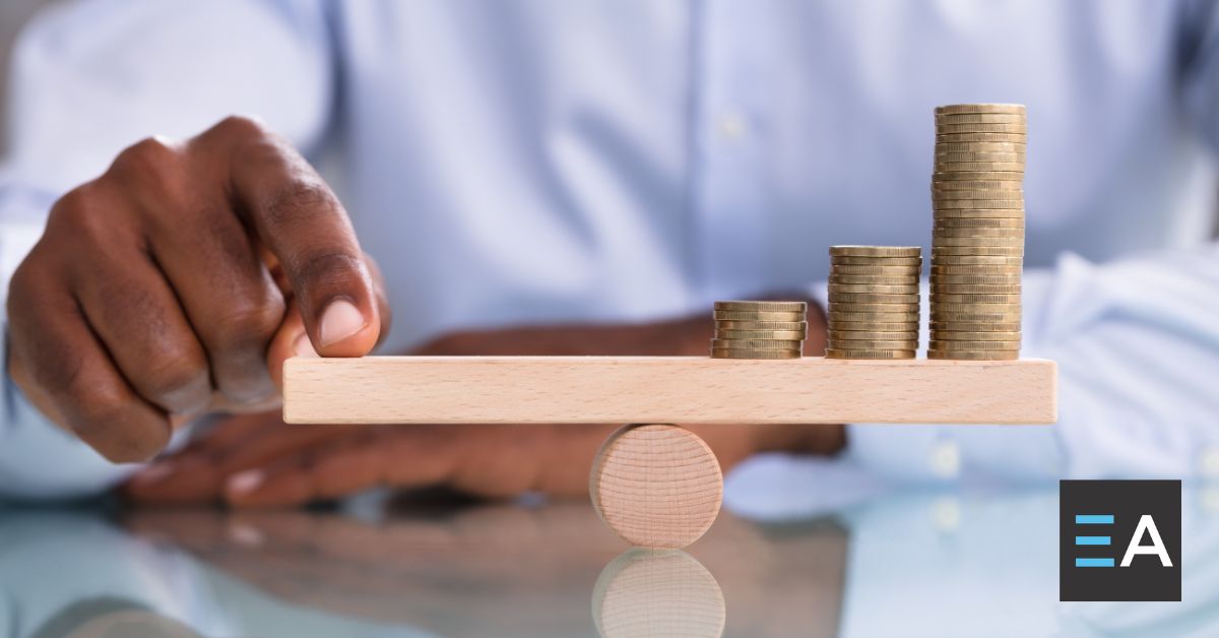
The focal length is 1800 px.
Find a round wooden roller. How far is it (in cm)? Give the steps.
Pixel: (656, 486)
Edge pixels: (592, 461), (718, 510)
Span in pixels = √((718 - 592)² + (510 - 461)²) = 135 px
Actual span ≈ 3.2 cm
Depth = focal length × actual span / span in pixels = 1800 × 3.2 / 135 = 42.7 cm
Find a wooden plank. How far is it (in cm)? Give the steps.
Pixel: (662, 387)
Edge pixels: (284, 387), (1052, 393)
Span in pixels = √((1052 - 284)² + (393 - 387)²) = 768 px
Actual span ≈ 18.2 cm
Depth = focal length × actual span / span in pixels = 1800 × 18.2 / 768 = 42.7 cm
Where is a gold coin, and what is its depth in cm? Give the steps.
Pixel: (763, 306)
Edge pixels: (715, 305), (807, 306)
Span in pixels = √((807 - 715)² + (306 - 305)²) = 92 px
Actual span ≈ 2.2 cm
Depth = focal length × actual span / span in pixels = 1800 × 2.2 / 92 = 43.0 cm
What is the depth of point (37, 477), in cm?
55.5
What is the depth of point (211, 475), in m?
0.564
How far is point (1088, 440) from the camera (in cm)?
56.7
